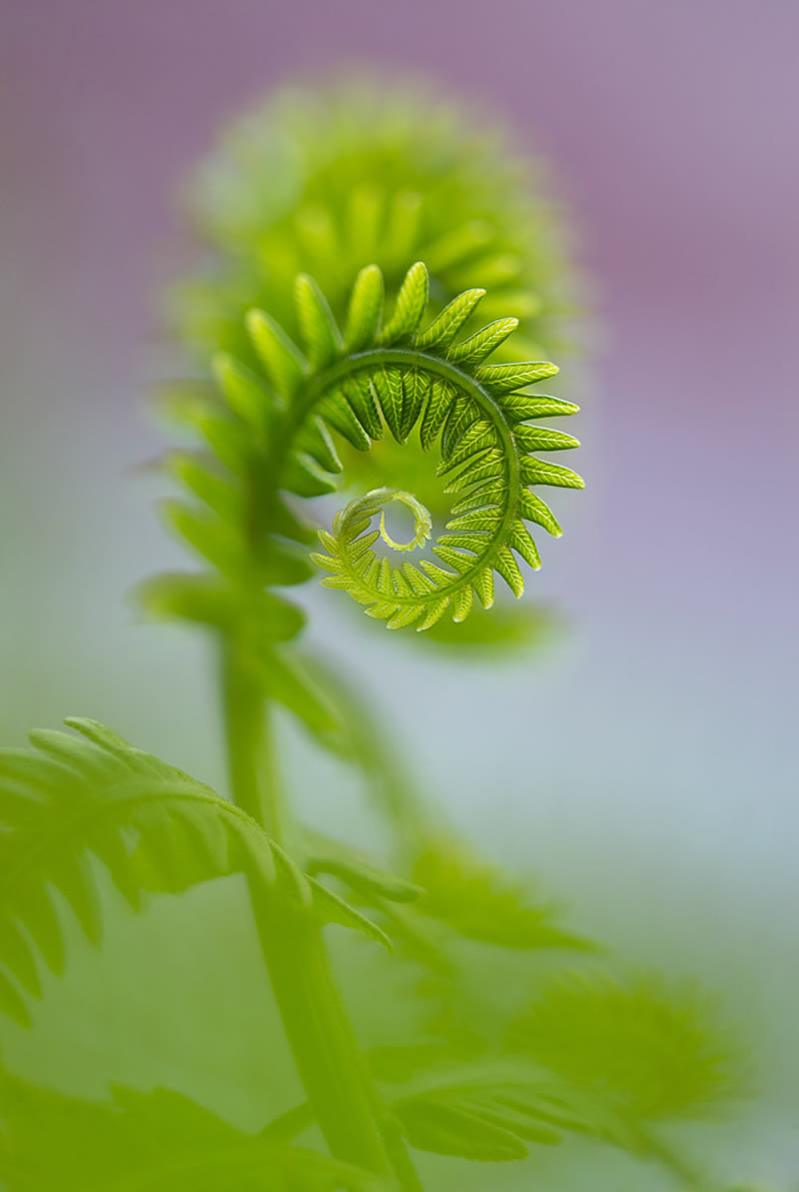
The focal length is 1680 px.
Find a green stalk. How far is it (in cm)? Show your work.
Location: (304, 953)
Opposite edges: (228, 648), (366, 1168)
Span in pixels = √((366 − 228)² + (1168 − 648)²) = 538 px
Actual span ≈ 5.5 cm
Depth = focal length × actual span ÷ span in pixels = 1680 × 5.5 ÷ 538 = 17.2 cm
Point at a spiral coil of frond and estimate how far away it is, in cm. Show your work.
Location: (364, 413)
Opposite edges: (178, 459), (574, 445)
Span in pixels = √((574 − 178)² + (459 − 445)²) = 396 px
Actual span ≈ 4.0 cm
Depth = focal length × actual span ÷ span in pixels = 1680 × 4.0 ÷ 396 = 17.0 cm
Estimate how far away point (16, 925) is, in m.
0.15
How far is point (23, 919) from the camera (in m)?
0.15
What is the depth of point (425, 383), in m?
0.17
